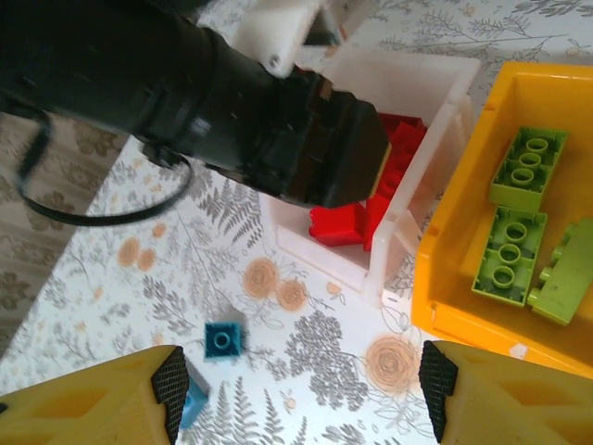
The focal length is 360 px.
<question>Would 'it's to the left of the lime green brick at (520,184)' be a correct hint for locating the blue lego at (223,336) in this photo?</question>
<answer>yes</answer>
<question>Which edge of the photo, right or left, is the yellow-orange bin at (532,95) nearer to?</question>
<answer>right</answer>
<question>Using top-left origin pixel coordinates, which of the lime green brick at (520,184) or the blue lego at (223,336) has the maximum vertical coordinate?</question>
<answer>the blue lego</answer>
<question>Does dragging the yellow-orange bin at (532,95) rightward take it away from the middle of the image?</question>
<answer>yes</answer>
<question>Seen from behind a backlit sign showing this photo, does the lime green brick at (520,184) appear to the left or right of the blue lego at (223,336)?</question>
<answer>left</answer>
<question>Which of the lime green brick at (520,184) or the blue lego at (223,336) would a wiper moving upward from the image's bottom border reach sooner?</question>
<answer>the blue lego</answer>
